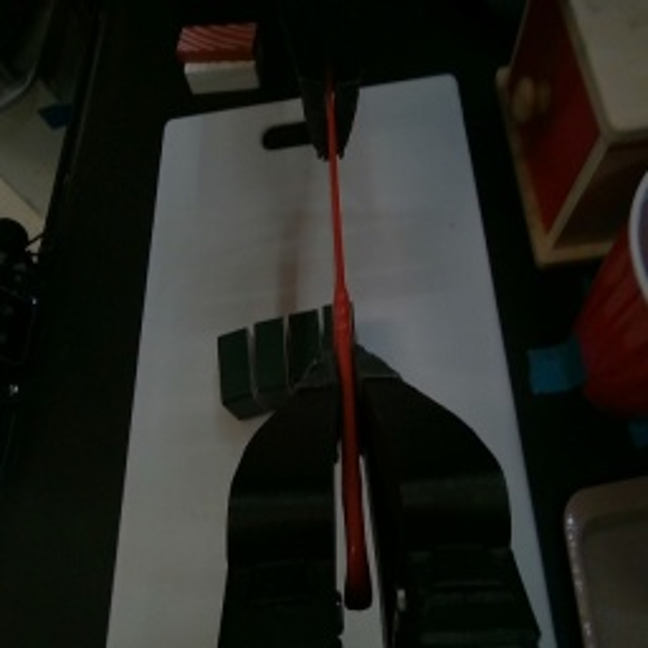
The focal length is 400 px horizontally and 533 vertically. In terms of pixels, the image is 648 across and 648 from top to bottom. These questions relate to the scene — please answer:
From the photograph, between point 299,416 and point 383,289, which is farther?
point 383,289

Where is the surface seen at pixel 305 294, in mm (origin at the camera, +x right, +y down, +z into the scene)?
(-16, -16, 289)

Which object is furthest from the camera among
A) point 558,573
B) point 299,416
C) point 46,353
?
point 46,353

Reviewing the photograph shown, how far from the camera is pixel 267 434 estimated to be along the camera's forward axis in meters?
0.088

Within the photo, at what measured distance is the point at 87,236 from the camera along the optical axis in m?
0.328

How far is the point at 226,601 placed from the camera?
0.068 meters

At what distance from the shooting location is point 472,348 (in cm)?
26.4

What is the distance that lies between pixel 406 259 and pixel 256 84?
185 millimetres

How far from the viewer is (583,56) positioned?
0.210 meters

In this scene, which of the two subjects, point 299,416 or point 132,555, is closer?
point 299,416

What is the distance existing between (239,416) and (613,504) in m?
0.224

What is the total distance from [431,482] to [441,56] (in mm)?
335

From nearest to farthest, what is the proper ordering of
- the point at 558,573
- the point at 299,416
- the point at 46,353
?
the point at 299,416, the point at 558,573, the point at 46,353

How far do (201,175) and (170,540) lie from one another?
21.2cm

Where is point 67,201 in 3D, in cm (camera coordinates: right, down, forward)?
(-22.6, -8.0, 34.1)

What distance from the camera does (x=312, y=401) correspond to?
0.101 metres

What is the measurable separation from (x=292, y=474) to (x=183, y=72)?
37.6 centimetres

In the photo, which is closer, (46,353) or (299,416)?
(299,416)

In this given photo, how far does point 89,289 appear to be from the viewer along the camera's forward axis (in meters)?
0.314

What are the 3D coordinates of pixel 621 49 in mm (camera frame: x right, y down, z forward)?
(154, -107, 205)

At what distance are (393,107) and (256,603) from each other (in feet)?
1.023

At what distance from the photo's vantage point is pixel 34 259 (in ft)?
1.046

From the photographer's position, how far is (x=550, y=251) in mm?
264
